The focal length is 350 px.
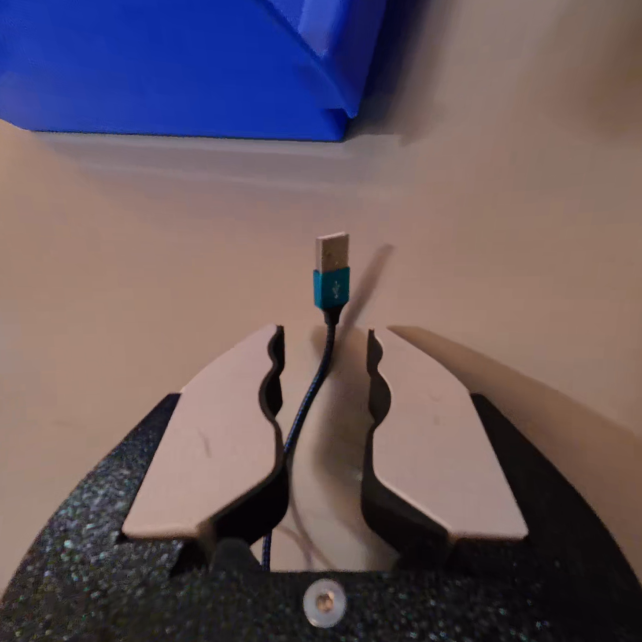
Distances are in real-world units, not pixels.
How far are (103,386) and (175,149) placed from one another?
146mm

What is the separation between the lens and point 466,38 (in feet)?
0.491

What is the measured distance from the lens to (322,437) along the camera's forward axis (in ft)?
0.495

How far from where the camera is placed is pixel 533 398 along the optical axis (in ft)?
0.390

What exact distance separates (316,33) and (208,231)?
4.18 inches

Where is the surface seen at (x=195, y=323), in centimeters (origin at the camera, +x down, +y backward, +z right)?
(0.3, -19.2, -6.6)

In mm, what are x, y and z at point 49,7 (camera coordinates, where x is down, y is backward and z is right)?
(-93, -120, -81)

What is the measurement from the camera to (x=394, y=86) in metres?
0.161

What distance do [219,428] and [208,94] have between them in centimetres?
13.5

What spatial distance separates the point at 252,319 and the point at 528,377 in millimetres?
121

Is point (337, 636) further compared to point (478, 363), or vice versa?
point (478, 363)

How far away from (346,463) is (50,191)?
27.7 centimetres

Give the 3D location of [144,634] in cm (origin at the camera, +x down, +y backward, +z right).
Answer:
(4.1, -4.2, -2.3)

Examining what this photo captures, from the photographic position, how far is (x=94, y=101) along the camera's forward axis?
0.190 m

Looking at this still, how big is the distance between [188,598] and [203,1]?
0.429ft

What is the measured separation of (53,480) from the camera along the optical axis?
9.01 inches

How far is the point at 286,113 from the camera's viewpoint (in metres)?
0.152

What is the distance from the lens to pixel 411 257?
0.479 feet

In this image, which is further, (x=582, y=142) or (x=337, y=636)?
(x=582, y=142)

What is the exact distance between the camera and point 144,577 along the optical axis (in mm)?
52
